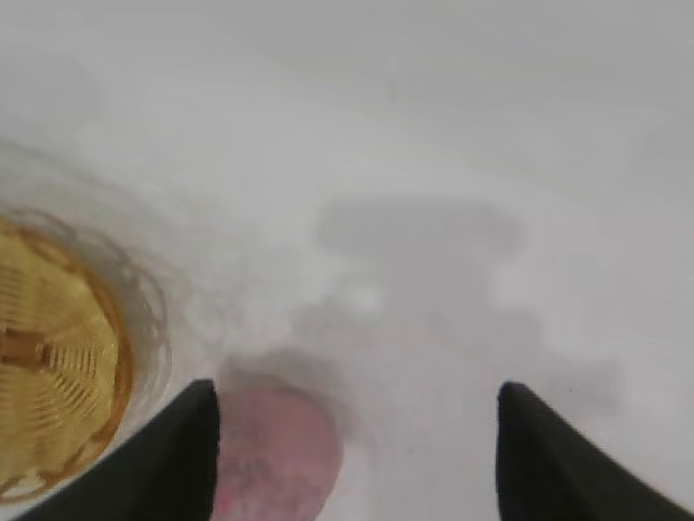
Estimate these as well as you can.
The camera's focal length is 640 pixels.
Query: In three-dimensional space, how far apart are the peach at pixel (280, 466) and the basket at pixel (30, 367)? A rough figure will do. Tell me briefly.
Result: It's about 120 millimeters.
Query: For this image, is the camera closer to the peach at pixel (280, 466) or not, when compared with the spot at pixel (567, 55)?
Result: Yes
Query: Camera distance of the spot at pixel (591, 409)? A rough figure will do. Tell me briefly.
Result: 258 millimeters from the camera.
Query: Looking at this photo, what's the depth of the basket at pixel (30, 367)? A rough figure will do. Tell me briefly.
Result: The camera is 274 millimeters from the basket at pixel (30, 367).
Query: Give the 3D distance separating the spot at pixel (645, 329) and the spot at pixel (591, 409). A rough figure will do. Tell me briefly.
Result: Estimated: 39 millimeters.
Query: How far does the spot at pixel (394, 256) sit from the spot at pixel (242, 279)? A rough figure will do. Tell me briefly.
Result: Around 66 millimeters.
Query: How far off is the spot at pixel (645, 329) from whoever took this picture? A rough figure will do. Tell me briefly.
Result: Maybe 258 millimeters.
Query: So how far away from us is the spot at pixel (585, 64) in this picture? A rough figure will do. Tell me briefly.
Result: It's roughly 268 millimeters from the lens.
